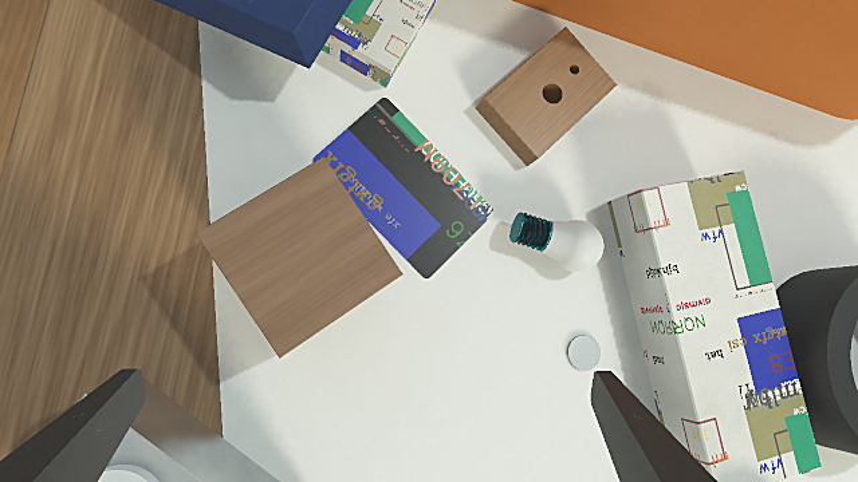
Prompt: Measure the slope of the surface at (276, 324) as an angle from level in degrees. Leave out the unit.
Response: 0

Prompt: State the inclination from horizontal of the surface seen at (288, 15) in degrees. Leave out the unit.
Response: 16

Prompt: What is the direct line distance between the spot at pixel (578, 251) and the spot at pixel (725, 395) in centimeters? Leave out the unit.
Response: 10.2

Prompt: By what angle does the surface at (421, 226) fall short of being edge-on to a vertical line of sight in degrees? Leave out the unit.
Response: 90

